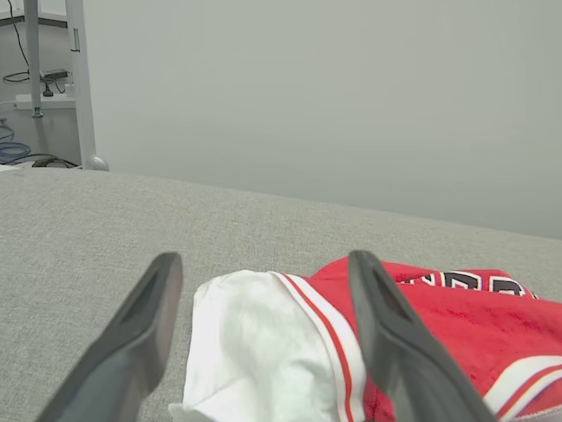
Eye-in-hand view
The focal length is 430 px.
In this image, the depth of point column 225, row 249 is roughly 14.2 inches.
Between point column 205, row 147 and point column 19, row 310, the one lying at greater depth is point column 205, row 147.
Between point column 524, row 374 and point column 373, row 191, the lens is nearest to point column 524, row 374.
Between point column 499, row 398 and point column 277, row 128, the one more in the foreground is point column 499, row 398.
Between point column 205, row 147 and point column 373, row 191, the distance is 11.4 inches.
